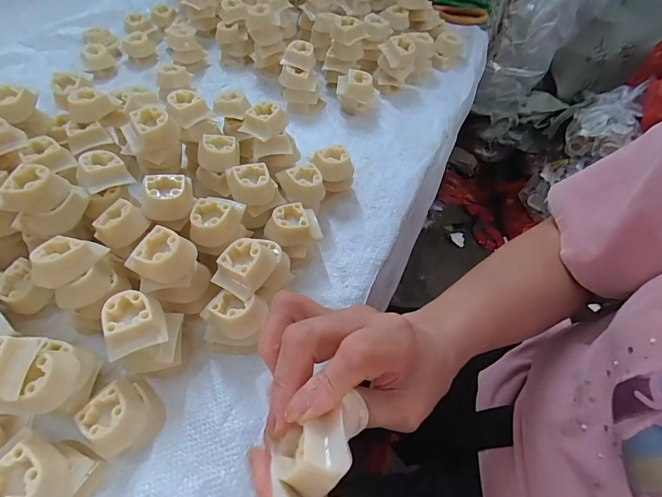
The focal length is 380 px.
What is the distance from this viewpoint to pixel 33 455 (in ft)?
0.698

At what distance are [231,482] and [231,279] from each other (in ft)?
0.444

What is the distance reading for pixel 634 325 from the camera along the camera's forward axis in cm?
23.2

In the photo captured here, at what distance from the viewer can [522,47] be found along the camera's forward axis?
1133 millimetres

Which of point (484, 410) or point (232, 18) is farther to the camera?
point (232, 18)

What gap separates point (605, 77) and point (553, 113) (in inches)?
8.72

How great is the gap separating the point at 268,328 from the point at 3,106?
1.215 ft

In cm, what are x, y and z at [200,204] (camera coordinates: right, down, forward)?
(-10.8, -3.6, 30.8)

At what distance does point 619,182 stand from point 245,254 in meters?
0.270

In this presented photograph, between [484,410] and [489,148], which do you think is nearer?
[484,410]

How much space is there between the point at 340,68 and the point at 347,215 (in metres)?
0.229

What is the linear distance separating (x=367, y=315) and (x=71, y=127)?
1.155 feet

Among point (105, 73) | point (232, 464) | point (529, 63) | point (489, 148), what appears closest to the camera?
point (232, 464)

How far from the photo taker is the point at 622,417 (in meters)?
0.221

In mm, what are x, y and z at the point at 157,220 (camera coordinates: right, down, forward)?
(-138, -22, 295)

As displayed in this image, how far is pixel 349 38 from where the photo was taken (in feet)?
1.546

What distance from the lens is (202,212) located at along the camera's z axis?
1.016 feet

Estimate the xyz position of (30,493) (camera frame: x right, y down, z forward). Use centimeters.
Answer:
(-16.6, 13.5, 20.3)

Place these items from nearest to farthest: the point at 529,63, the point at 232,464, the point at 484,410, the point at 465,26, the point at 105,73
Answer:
the point at 232,464 < the point at 484,410 < the point at 105,73 < the point at 465,26 < the point at 529,63

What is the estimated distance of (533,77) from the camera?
1205mm

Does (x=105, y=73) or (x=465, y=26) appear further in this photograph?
(x=465, y=26)

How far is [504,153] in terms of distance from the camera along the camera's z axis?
53.87 inches

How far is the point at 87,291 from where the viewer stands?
0.263m
